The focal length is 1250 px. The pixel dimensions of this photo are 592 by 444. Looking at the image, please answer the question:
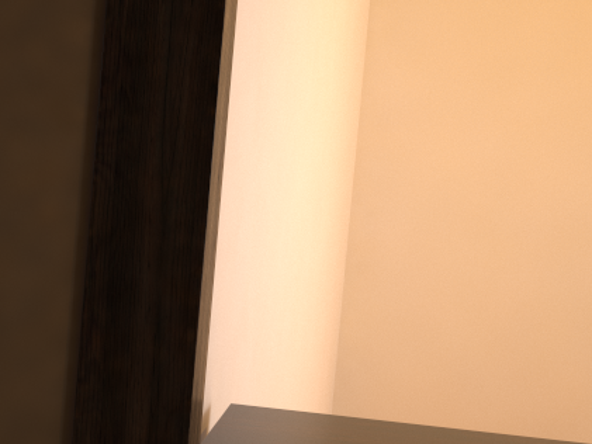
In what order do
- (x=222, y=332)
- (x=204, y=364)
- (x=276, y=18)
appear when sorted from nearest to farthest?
(x=204, y=364) < (x=222, y=332) < (x=276, y=18)

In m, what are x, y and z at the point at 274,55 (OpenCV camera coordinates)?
(-0.05, -0.36, 2.68)

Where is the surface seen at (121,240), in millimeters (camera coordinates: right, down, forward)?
(-267, 29, 1925)

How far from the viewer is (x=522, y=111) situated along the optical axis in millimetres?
5317

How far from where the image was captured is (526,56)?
5.29 m

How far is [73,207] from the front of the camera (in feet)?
6.38

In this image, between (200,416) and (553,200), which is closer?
(200,416)

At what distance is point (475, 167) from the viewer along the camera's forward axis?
5361 mm

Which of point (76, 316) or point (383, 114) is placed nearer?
point (76, 316)

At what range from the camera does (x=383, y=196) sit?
17.8 ft

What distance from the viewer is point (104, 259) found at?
76.1 inches

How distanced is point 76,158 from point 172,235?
19 cm

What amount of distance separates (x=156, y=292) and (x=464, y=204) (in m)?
3.59

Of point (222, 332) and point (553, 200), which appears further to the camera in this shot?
point (553, 200)

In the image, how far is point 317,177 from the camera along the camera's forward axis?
385 centimetres

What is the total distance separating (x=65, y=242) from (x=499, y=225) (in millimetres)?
3635

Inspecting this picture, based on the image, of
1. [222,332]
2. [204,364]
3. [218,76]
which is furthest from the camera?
[222,332]

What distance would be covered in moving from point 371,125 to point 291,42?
2486 mm

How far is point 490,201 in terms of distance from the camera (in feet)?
17.6

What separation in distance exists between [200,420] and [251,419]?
209mm

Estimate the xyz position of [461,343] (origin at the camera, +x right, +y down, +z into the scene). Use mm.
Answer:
(726, 531, 5438)

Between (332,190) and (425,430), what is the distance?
7.39 ft

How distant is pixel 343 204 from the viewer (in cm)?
503
